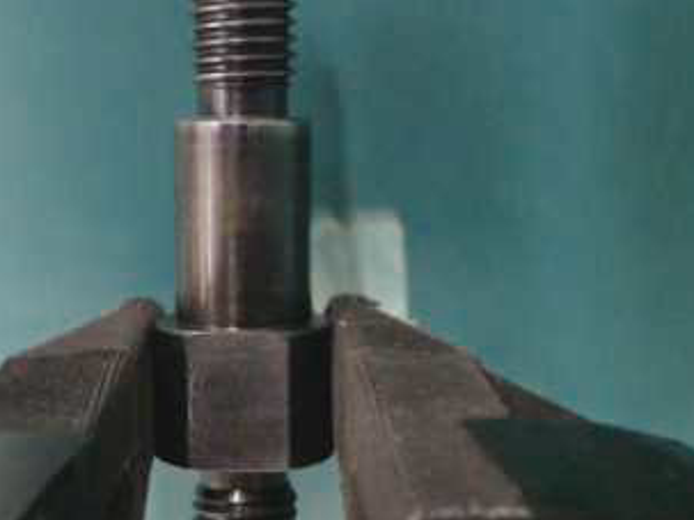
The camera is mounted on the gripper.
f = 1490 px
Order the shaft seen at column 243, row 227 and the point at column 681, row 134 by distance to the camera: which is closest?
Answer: the shaft seen at column 243, row 227
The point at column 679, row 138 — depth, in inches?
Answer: 7.0 inches
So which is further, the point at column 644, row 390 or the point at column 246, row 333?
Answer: the point at column 644, row 390
